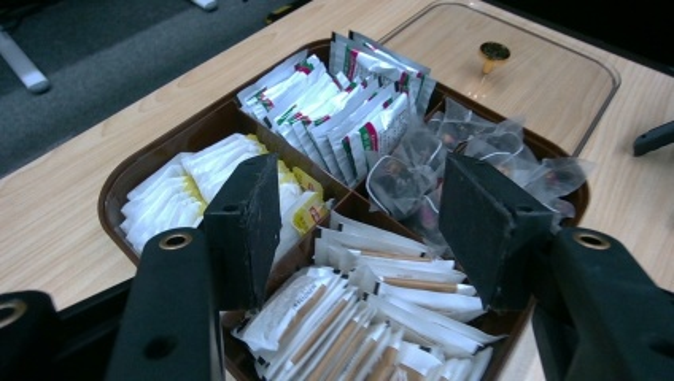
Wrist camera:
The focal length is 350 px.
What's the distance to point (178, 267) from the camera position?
Point (178, 267) sits about 6.5 centimetres away.
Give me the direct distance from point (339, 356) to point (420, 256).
~7.6 centimetres
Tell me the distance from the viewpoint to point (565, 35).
Roughly 44.2 centimetres.
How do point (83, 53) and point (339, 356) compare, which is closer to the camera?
That would be point (339, 356).
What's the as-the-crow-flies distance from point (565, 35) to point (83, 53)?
177.3 centimetres
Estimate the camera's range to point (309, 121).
It's roughly 26.1 centimetres from the lens.
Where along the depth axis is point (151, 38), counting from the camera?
Close to 154.0 centimetres.
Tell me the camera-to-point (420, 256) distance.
I'd say 21.2 centimetres.
